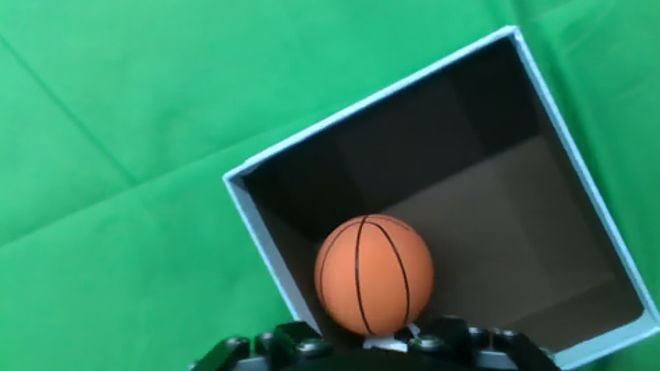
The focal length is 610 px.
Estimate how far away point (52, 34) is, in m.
0.350
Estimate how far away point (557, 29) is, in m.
0.331
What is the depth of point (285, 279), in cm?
29.0
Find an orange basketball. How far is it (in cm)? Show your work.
Pixel: (374, 267)
Opposite edges: (332, 232), (415, 316)
Span in pixels = √((415 - 332)² + (316 - 232)²) = 118 px
True span ≈ 5.6 cm
Depth = focal length × true span / span in pixels = 610 × 5.6 / 118 = 28.9 cm
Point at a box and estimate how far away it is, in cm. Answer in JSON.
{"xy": [447, 153], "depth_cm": 33.8}
